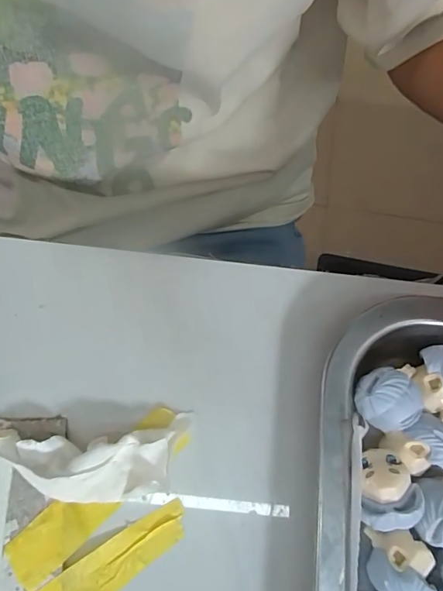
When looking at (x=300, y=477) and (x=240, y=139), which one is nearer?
(x=300, y=477)

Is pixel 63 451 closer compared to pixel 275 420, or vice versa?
pixel 63 451

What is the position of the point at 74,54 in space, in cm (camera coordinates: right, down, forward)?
(-7.5, -12.2, 23.0)

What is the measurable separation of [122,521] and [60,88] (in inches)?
8.44

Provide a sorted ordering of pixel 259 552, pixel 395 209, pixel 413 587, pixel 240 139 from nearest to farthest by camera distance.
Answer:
pixel 413 587, pixel 259 552, pixel 240 139, pixel 395 209

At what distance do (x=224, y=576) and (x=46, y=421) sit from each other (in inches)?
3.68

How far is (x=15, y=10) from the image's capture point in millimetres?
206

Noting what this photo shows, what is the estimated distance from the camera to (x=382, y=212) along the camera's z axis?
4.368 feet

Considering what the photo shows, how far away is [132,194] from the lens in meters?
0.29

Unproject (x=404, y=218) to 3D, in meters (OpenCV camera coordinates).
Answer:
(0.507, -0.210, 1.291)

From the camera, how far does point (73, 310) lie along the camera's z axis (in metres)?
0.19

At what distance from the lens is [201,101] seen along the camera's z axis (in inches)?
10.47

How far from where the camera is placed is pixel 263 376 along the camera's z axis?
18.8 cm

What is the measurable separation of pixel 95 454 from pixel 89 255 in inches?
3.30

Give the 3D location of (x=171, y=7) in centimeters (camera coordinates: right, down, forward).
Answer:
(-2.2, -12.2, 19.7)

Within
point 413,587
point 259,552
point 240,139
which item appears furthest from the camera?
point 240,139

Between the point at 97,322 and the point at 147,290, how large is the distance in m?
0.03

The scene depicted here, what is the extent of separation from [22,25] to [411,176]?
126.8cm

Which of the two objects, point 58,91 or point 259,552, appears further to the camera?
point 58,91

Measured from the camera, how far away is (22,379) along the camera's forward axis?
179 mm

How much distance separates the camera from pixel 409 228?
1281 mm

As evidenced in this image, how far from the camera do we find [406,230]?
1.28 metres

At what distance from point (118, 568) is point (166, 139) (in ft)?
0.73
